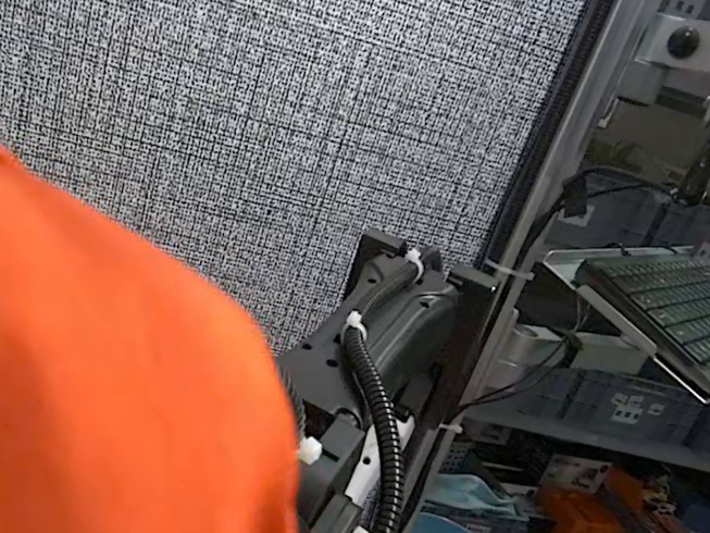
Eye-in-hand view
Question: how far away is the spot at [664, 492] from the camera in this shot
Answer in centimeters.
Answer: 245.8cm.

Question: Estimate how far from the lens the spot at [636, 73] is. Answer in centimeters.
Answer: 73.1cm.

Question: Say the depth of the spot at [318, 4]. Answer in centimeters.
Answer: 65.2cm.

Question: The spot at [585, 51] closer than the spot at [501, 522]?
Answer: Yes.

